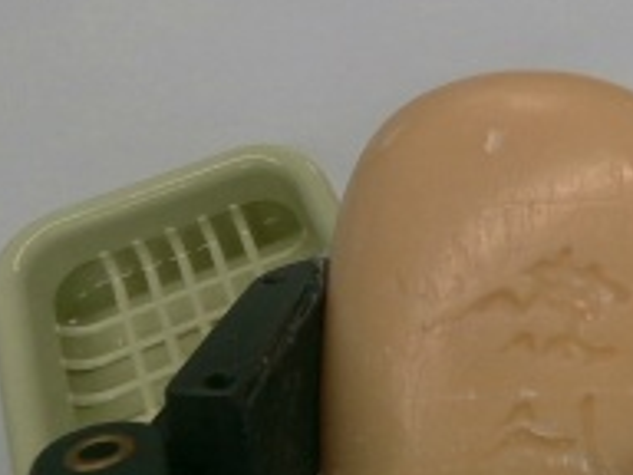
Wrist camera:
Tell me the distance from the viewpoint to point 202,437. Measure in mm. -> 70 mm
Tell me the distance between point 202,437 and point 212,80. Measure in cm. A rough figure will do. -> 20 cm
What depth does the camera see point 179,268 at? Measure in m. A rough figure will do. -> 0.20 m
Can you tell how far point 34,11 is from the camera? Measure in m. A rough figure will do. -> 0.29 m
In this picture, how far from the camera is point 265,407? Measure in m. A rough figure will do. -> 0.07 m
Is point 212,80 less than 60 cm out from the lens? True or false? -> true
